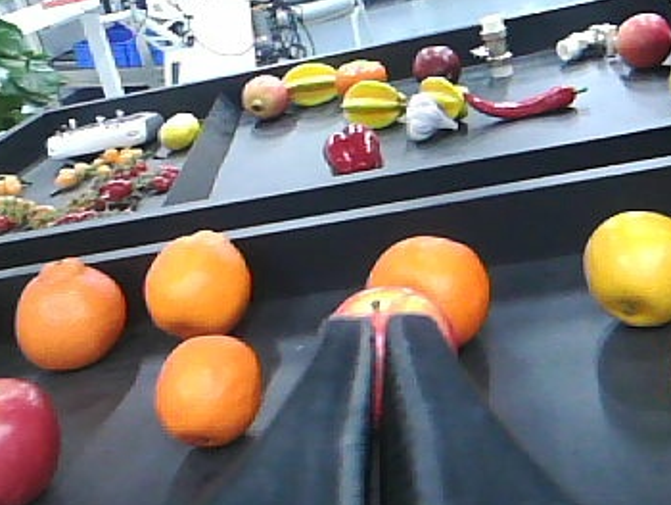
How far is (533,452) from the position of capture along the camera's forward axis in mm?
594

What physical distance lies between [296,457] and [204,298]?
742 millimetres

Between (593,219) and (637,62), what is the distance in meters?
0.556

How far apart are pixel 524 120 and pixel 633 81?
0.173 meters

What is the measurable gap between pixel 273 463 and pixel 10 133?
165.7 cm

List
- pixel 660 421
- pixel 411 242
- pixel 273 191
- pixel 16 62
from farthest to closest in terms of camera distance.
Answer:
pixel 16 62, pixel 273 191, pixel 411 242, pixel 660 421

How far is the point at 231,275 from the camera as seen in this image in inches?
32.71

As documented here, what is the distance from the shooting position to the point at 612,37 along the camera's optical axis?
1.390 meters

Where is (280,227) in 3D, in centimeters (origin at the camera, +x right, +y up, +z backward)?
(-5.1, 2.3, -88.5)

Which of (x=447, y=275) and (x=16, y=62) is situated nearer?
(x=447, y=275)

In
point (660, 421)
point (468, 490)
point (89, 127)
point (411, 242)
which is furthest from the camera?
point (89, 127)

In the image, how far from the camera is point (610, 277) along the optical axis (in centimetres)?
67.0

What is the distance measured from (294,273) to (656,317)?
34.6 cm

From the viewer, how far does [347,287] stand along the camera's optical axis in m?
0.889

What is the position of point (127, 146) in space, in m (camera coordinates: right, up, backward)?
(-0.340, 0.173, -1.561)

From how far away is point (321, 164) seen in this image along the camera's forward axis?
1.271 m

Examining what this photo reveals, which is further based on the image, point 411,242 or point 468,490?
point 411,242

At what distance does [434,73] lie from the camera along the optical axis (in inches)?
56.89

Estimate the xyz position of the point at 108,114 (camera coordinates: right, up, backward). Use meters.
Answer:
(-0.409, 0.249, -1.715)

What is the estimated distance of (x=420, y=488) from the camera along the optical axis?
82 millimetres

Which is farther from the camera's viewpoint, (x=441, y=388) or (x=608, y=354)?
(x=608, y=354)

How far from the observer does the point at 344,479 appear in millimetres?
83

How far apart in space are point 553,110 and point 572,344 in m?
0.594
